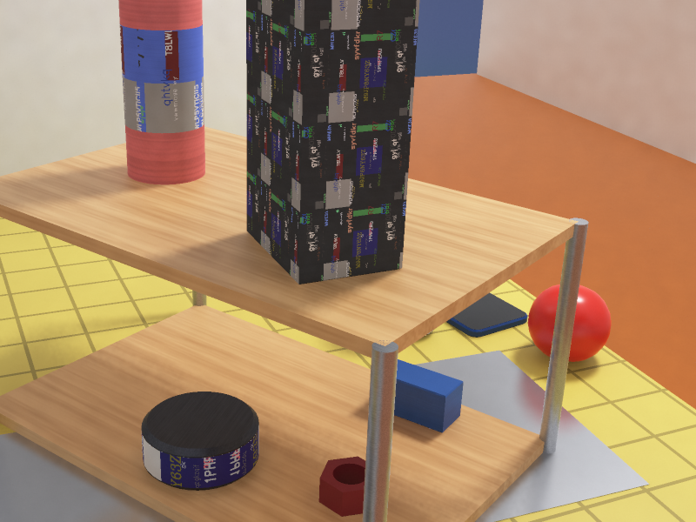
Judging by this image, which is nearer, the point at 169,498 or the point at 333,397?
the point at 169,498

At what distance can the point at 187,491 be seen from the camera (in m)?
0.684

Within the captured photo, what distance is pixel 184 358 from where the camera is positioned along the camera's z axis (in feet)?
2.825

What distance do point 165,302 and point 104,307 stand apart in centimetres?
6.0

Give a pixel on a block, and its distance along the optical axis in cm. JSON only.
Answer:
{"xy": [426, 397], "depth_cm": 76.2}

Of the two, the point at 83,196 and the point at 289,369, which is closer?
the point at 83,196

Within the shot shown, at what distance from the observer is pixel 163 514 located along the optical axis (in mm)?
674

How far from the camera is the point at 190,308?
37.53 inches

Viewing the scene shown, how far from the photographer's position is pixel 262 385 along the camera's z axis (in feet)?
2.696

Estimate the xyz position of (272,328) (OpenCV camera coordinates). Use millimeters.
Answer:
(-73, 66, 944)

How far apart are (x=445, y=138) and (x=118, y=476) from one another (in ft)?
13.220

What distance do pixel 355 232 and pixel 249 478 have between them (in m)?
0.227

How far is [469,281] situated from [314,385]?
0.274 meters

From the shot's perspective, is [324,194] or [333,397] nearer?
[324,194]

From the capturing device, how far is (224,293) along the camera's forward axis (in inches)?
22.42

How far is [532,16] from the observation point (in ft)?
17.658

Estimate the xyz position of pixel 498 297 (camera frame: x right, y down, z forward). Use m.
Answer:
(0.157, 0.038, 1.009)

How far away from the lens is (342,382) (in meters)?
0.832
